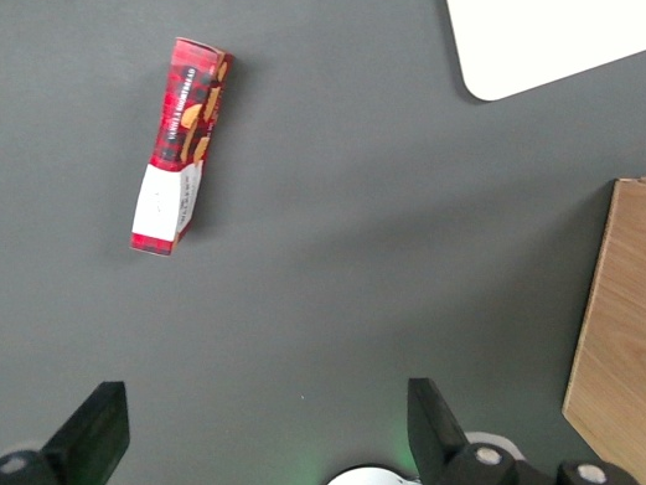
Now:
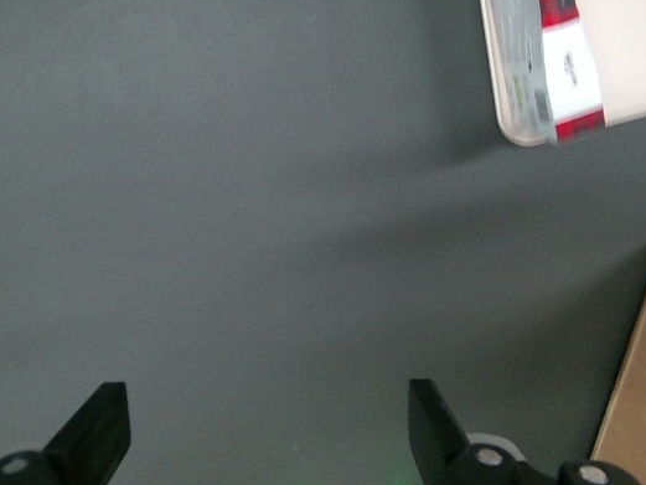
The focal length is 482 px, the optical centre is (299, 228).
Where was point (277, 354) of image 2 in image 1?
[281, 309]
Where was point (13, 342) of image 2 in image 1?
[35, 315]
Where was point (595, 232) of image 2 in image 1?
[558, 178]
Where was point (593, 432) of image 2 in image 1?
[570, 364]
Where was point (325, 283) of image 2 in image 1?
[321, 240]
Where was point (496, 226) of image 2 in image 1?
[470, 178]
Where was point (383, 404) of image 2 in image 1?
[381, 351]
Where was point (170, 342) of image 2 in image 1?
[182, 305]
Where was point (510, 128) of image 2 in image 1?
[476, 88]
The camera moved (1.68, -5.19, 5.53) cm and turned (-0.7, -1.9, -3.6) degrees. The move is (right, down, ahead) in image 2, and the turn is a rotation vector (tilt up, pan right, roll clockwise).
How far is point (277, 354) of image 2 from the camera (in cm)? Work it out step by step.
In image 1: (281, 309)
Lens distortion: small
Without the rotation = (281, 309) rotated by (0.7, 1.9, 3.6) degrees = (292, 302)
Disparity in y = 302 − 354 = -52 px
Pixels from centre = 302 − 228 = 74 px
Depth = (focal length × move down − pixels from centre × move ahead) ÷ disparity = (482 × (-5.19) − 74 × 5.53) ÷ (-52) = (-2501.58 − 409.22) ÷ (-52) = -2910.8 ÷ (-52) = 56.0 cm
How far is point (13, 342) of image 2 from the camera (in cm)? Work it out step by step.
In image 1: (35, 315)
Lens distortion: small
Without the rotation = (35, 315) rotated by (0.7, 1.9, 3.6) degrees = (51, 292)
Disparity in y = 292 − 342 = -50 px
Pixels from centre = 292 − 228 = 64 px
Depth = (focal length × move down − pixels from centre × move ahead) ÷ disparity = (482 × (-5.19) − 64 × 5.53) ÷ (-50) = (-2501.58 − 353.92) ÷ (-50) = -2855.5 ÷ (-50) = 57.1 cm
